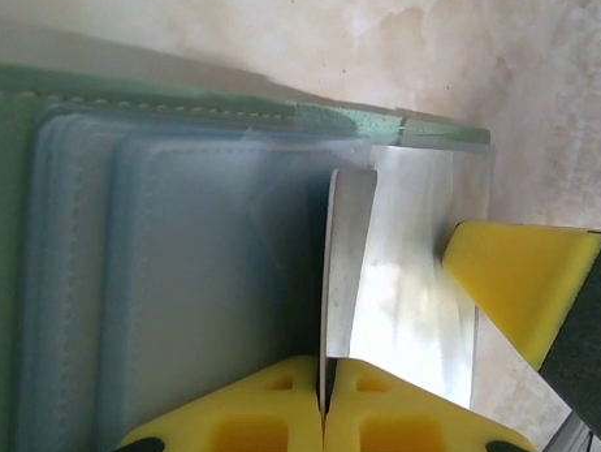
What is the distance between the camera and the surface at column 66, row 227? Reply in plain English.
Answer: Around 6.5 centimetres.
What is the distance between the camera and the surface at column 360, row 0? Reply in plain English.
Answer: Around 10.8 centimetres.
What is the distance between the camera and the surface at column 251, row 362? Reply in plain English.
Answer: Around 9.4 centimetres.
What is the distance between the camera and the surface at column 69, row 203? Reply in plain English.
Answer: Around 6.5 centimetres.
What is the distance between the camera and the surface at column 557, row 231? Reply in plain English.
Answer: Around 12.3 centimetres.
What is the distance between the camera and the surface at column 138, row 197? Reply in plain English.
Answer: Around 7.0 centimetres.
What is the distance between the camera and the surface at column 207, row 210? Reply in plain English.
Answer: Roughly 8.0 centimetres.
